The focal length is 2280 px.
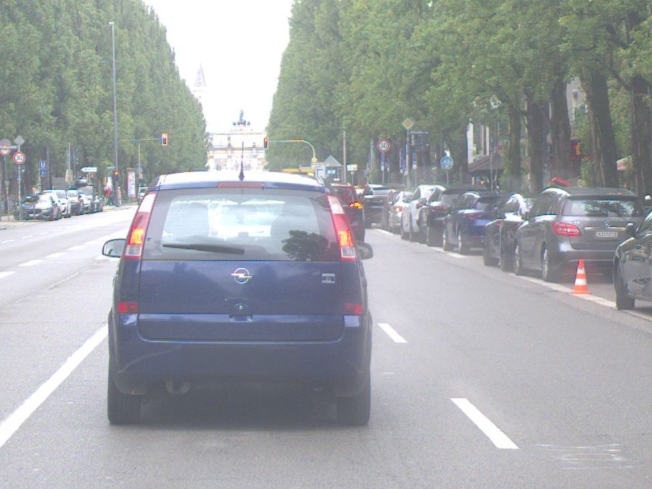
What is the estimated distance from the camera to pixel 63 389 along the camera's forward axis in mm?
16716

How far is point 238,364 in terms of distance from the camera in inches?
532

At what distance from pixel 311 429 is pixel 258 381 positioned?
3.22ft

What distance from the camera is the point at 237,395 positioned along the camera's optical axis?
14.2m

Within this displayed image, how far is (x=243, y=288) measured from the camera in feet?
44.2

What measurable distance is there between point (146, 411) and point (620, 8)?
40.0 metres

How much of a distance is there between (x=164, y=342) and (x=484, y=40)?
61.7 m

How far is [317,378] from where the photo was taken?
44.5ft

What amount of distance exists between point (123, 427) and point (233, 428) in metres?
0.72

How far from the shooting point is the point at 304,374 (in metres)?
13.4

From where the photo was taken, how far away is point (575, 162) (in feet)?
244

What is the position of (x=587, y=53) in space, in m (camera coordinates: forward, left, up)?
(60.95, -6.98, 5.07)

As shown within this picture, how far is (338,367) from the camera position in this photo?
1352cm

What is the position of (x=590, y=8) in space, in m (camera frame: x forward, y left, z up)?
(53.75, -6.23, 5.52)

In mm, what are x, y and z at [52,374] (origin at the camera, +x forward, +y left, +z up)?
(18152, 2175, -1032)

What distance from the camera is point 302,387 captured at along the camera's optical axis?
13.5 meters
